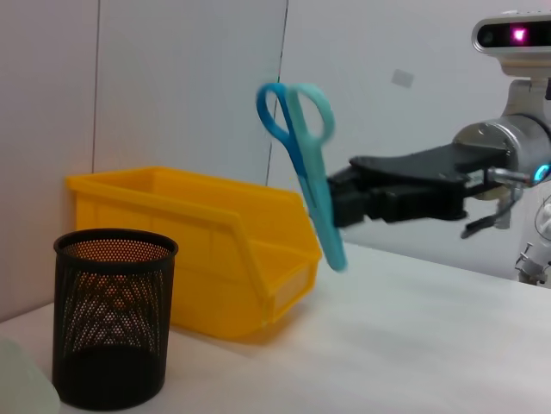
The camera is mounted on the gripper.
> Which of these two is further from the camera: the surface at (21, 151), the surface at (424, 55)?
The surface at (424, 55) is farther.
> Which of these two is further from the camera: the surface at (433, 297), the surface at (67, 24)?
The surface at (433, 297) is farther.
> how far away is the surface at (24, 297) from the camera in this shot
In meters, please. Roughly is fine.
Around 0.48 meters.
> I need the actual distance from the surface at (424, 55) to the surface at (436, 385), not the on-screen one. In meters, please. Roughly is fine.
I get 0.52 meters.
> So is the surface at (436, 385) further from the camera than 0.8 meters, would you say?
No.
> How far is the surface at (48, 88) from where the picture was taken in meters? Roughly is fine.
It's 0.46 meters away.
